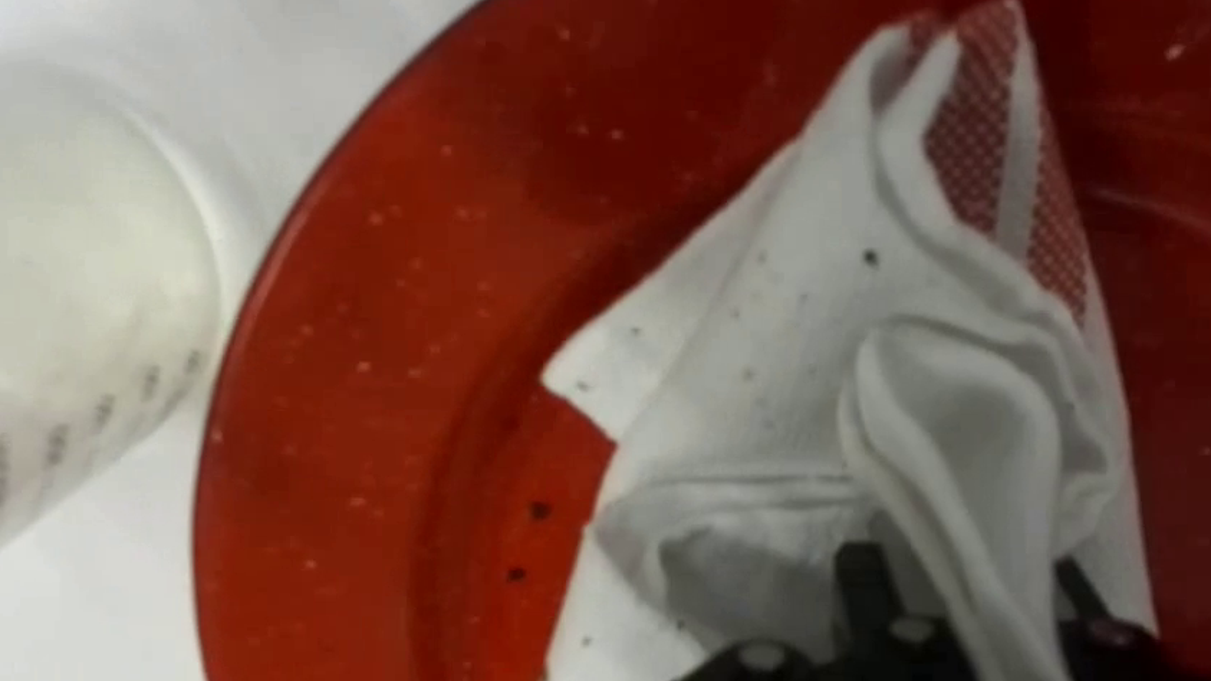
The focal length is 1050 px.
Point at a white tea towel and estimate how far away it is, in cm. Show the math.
Position in the image: (848, 371)
Edge pixels: (550, 388), (1125, 414)
Size in pixels = sqrt((1125 - 550)**2 + (414 - 388)**2) = 576 px
Real size ~ 9.1 cm
Distance from the camera = focal length * real size / size in pixels = 1050 * 9.1 / 576 = 16.6 cm
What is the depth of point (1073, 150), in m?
0.156
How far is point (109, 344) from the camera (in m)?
0.162
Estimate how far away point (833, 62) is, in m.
0.149
